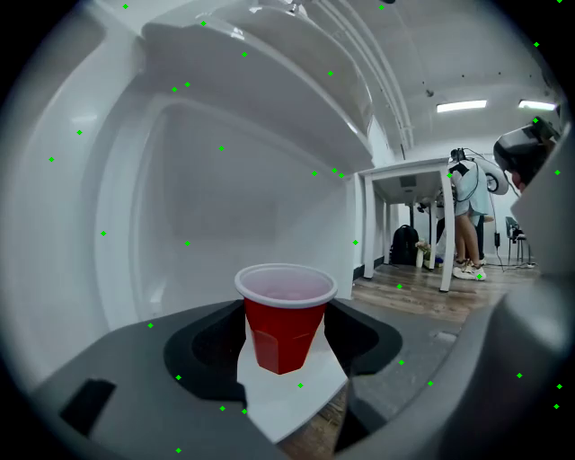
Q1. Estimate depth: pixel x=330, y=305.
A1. The depth is 0.078 m.

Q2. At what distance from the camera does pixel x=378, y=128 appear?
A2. It's roughly 1.753 m from the lens.

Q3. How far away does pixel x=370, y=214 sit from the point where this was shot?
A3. Estimated at 0.865 m.

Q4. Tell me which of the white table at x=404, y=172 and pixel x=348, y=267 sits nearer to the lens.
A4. Should be pixel x=348, y=267.

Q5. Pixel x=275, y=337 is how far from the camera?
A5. 0.070 m, roughly.

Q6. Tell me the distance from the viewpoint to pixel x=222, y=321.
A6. Somewhere near 0.059 m.

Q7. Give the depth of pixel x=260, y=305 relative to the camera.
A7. Its depth is about 0.067 m.

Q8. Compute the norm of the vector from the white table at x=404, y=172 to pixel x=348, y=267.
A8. Best guess: 0.889 m.

